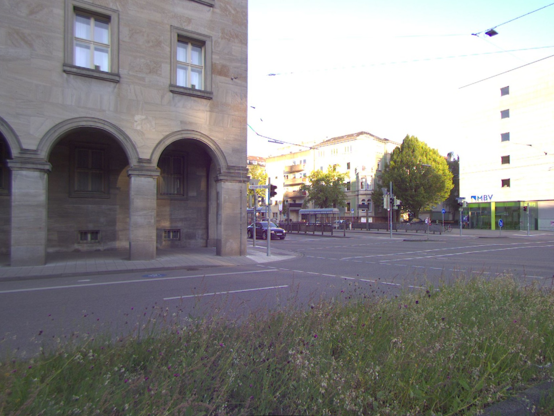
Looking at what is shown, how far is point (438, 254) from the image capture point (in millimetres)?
15086

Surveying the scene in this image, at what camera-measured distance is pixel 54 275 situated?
10.1 metres

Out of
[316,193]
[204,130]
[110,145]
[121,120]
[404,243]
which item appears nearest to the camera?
[121,120]

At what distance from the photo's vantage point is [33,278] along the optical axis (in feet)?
32.1

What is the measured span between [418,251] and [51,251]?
16.2 m

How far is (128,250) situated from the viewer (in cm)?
1300

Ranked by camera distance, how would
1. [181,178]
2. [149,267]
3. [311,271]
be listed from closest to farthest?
[311,271] < [149,267] < [181,178]

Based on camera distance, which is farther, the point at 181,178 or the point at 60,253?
the point at 181,178

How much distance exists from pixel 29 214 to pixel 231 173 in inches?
289

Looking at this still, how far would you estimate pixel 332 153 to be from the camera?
68003 mm

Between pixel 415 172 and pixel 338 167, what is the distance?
53.9ft

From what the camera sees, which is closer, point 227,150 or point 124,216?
point 227,150

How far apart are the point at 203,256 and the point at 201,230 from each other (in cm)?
409

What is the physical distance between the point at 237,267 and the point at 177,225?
21.7ft

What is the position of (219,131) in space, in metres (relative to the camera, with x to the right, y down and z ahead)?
(-2.50, -3.16, 14.83)

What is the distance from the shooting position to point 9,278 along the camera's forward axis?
952cm

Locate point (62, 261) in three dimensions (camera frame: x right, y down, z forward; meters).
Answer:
(-7.36, 1.78, 11.80)

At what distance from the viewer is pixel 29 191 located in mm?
11489

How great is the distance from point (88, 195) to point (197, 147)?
220 inches

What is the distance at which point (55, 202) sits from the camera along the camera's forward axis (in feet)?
48.4

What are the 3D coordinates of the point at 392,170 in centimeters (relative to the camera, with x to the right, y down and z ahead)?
(1887, -596, 5562)

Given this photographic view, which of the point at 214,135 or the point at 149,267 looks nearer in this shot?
the point at 149,267

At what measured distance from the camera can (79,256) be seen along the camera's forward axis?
13.0m
